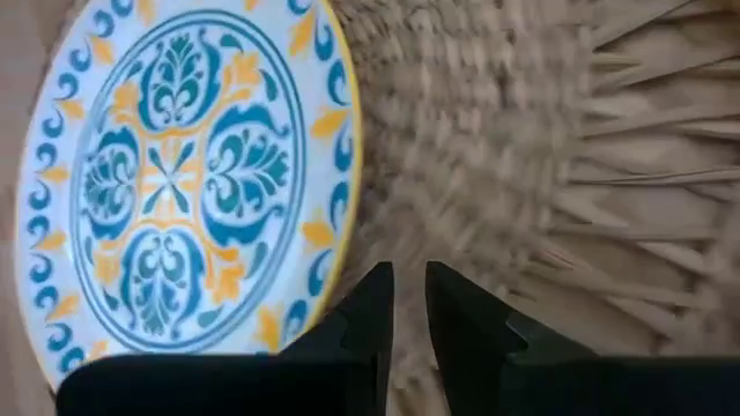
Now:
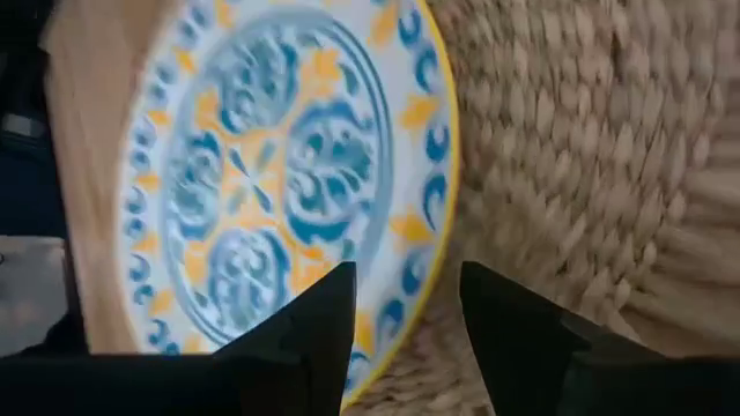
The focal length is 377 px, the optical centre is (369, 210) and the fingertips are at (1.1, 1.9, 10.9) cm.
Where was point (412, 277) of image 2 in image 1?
[316, 278]
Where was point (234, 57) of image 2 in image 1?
[155, 52]
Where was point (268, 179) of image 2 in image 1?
[186, 179]
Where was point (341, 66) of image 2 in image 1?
[262, 72]
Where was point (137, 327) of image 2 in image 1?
[33, 332]
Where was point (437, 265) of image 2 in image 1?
[338, 266]
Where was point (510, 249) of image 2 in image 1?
[409, 253]
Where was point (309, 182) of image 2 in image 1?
[226, 183]
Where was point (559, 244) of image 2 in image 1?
[450, 249]
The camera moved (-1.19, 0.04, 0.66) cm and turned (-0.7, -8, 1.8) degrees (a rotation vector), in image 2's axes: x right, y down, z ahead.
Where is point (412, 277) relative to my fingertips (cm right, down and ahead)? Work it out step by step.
In image 1: (316, 278)
Lens distortion: small
Corrected for the turn = (316, 278) rotated by (0.7, 8, -1.8) degrees = (371, 273)
Parallax in x = 371 - 412 = -41 px
Pixels from centre = 371 - 369 = 2 px
Depth = (focal length · move right - pixels from centre · move ahead) / parallax = (377 · (-1.19) - 2 · 0.66) / (-41) = (-448.63 - 1.32) / (-41) = -449.95 / (-41) = 11.0 cm
Right of the camera = (x - centre x) · depth / focal length = (412 - 369) · 11.0 / 377 = 1.3 cm
Down from the camera = (y - centre y) · depth / focal length = (277 - 210) · 11.0 / 377 = 2.0 cm
Offset = (right, down, depth) - fingertips = (1.3, 2.0, 11.0) - (1.1, 1.9, 10.9) = (0.2, 0.1, 0.1) cm
Would closing now pinch that exact spot? yes
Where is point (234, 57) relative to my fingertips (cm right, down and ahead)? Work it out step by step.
In image 1: (155, 52)
Lens distortion: small
Corrected for the turn = (155, 52) rotated by (0.7, 8, -1.8) degrees = (215, 63)
Parallax in x = 215 - 234 = -19 px
Pixels from centre = 215 - 369 = -154 px
Depth = (focal length · move right - pixels from centre · move ahead) / parallax = (377 · (-1.19) - (-154) · 0.66) / (-19) = (-448.63 - (-101.64)) / (-19) = -346.99 / (-19) = 18.3 cm
Right of the camera = (x - centre x) · depth / focal length = (234 - 369) · 18.3 / 377 = -6.6 cm
Down from the camera = (y - centre y) · depth / focal length = (57 - 210) · 18.3 / 377 = -7.4 cm
Offset = (right, down, depth) - fingertips = (-6.6, -7.4, 18.3) - (1.1, 1.9, 10.9) = (-7.7, -9.3, 7.4) cm
Would closing now pinch that exact spot? no
